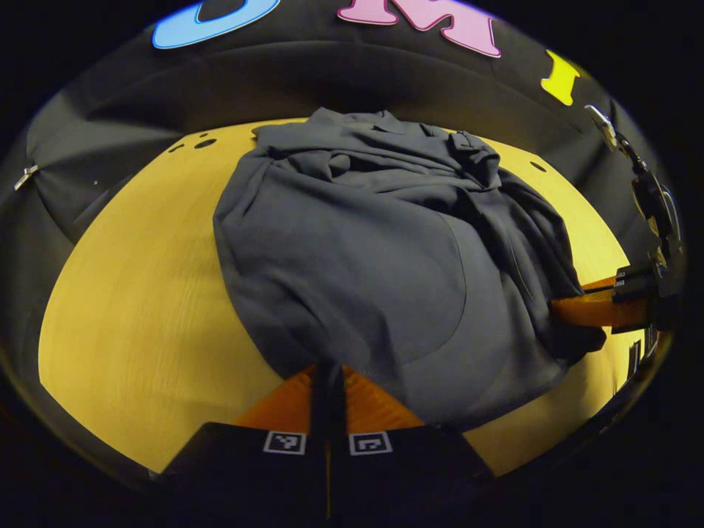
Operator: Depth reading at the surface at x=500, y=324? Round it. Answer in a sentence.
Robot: From the lens, the surface at x=500, y=324 is about 6 inches away.
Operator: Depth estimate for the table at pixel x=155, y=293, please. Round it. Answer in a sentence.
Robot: The distance from the camera to the table at pixel x=155, y=293 is 7 inches.
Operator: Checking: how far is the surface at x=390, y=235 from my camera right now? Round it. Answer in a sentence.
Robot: The distance from the camera to the surface at x=390, y=235 is 8 inches.
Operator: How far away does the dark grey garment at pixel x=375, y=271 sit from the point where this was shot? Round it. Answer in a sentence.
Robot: The estimated depth of the dark grey garment at pixel x=375, y=271 from the camera is 7 inches.
